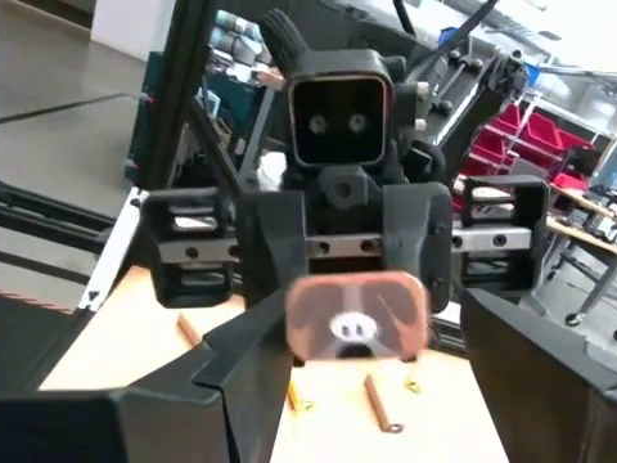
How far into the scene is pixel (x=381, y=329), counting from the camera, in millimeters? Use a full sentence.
Relative to the camera, pixel (x=381, y=329) sits at a depth of 82 mm.
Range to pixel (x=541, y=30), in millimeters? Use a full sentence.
The camera is separated from pixel (x=541, y=30) by 4192 mm.
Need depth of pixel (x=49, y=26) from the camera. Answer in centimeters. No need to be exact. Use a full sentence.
From the lens, pixel (x=49, y=26) is about 580 cm away.
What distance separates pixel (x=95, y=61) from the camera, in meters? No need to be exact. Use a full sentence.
Pixel (x=95, y=61) appears at a camera distance of 5.18 m.
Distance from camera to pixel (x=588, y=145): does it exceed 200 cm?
yes
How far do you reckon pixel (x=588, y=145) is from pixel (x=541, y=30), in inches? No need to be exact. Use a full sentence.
A straight line from pixel (x=588, y=145) to pixel (x=541, y=30) would be 56 in long.
